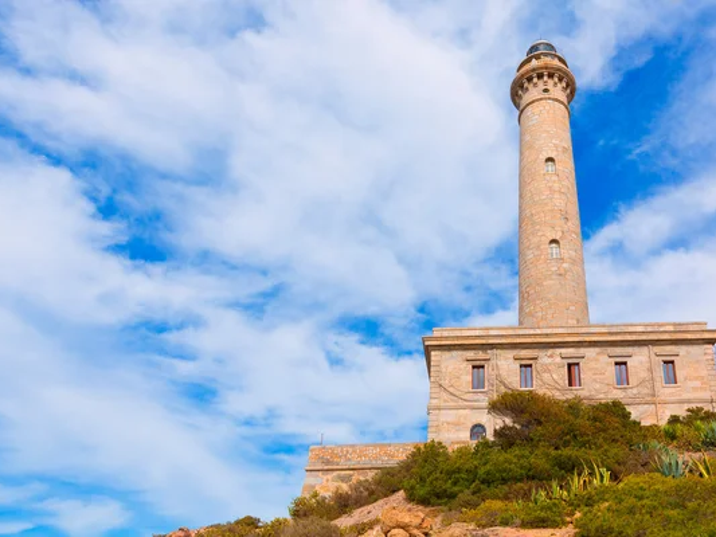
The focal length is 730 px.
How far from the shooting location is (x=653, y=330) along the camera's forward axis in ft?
92.0

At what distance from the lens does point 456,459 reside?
2245 cm

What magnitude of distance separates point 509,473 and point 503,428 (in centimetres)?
325

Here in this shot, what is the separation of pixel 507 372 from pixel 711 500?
12.6 meters

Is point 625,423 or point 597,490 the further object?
point 625,423

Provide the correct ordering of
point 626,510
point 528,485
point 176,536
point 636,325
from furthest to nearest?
1. point 636,325
2. point 176,536
3. point 528,485
4. point 626,510

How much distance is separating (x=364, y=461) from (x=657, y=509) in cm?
1446

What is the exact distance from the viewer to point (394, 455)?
1126 inches

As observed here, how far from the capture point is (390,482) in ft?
80.9

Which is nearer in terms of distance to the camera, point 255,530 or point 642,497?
point 642,497

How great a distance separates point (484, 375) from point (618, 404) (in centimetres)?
516

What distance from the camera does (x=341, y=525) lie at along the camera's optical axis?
844 inches

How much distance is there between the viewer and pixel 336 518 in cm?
2338

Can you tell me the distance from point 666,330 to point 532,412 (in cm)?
760

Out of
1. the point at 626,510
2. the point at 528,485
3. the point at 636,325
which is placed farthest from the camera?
the point at 636,325

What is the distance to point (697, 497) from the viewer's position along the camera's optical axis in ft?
54.0

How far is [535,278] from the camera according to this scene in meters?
32.2

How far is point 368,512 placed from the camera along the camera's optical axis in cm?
2223

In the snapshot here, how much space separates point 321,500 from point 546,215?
16285 millimetres

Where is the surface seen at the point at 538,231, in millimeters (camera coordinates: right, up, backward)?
(8216, 1685, -33011)

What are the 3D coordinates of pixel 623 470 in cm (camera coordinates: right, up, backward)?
(749, -569, -2035)

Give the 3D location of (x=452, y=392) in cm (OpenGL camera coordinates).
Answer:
(370, -488, -2845)

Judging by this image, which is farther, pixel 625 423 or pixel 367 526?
pixel 625 423
